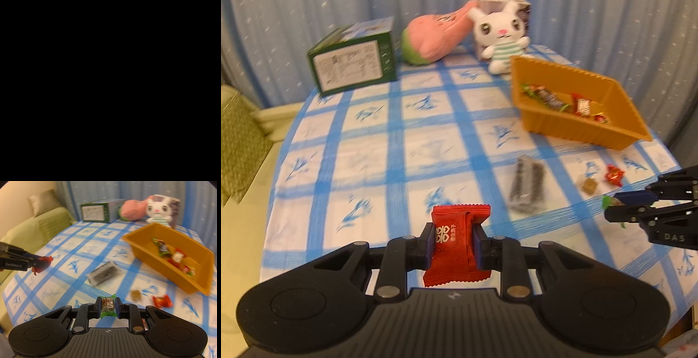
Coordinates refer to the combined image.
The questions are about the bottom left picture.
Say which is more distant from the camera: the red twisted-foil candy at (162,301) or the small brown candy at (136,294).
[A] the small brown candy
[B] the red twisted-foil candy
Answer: A
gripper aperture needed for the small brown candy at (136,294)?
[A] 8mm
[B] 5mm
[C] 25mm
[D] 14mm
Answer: C
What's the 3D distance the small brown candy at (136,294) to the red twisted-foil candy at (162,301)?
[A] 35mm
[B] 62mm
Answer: B
